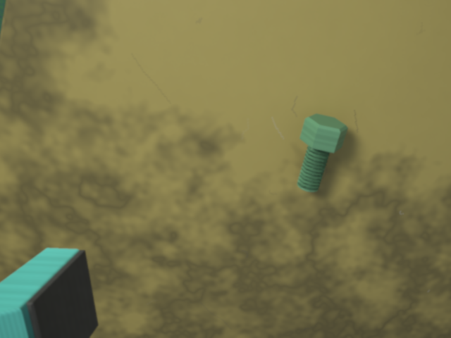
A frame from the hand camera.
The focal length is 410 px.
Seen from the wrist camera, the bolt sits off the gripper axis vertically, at 0.3 in up.
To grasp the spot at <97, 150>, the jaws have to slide left.
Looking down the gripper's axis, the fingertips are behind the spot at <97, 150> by 4.6 in.
